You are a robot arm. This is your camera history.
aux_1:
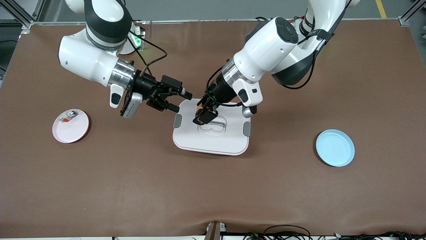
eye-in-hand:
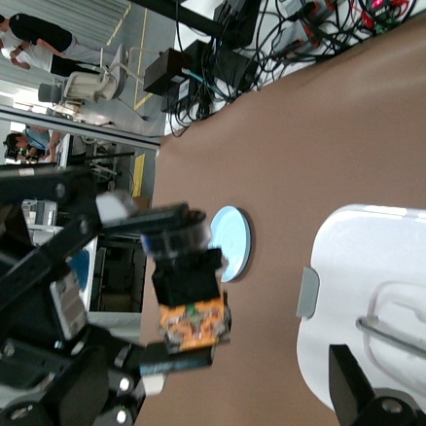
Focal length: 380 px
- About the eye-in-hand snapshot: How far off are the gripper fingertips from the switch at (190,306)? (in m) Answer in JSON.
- {"answer_m": 0.023}
